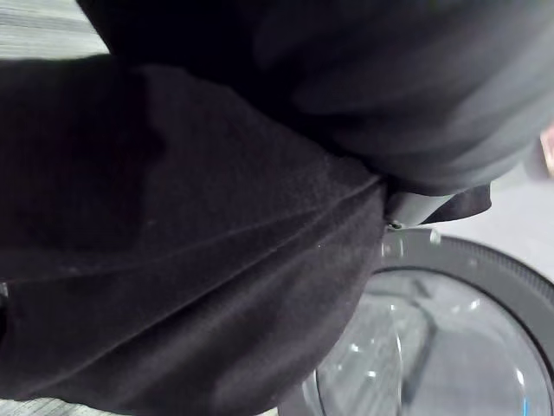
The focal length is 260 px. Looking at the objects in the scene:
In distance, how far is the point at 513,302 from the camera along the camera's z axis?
0.296 m

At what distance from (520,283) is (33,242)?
40.4 centimetres

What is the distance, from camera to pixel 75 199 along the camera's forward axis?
1.66 inches

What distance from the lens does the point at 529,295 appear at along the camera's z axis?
28.7 cm

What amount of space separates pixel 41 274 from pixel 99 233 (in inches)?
0.43

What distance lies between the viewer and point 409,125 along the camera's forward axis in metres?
0.060

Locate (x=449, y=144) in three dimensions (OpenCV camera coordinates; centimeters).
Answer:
(3.8, -1.7, 6.1)

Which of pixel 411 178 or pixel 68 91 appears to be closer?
pixel 68 91

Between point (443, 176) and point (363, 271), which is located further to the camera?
point (363, 271)

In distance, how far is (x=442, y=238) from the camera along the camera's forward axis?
360 millimetres

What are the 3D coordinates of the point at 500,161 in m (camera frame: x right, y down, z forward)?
(0.056, -0.014, 0.068)

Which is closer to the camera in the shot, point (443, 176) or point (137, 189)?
point (137, 189)

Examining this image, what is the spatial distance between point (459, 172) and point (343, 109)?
3.5 centimetres

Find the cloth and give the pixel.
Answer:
(172, 251)

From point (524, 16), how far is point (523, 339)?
0.369 m

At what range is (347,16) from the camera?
44mm

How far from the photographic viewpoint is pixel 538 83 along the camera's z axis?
5.0 cm

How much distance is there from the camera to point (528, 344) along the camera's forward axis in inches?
10.94
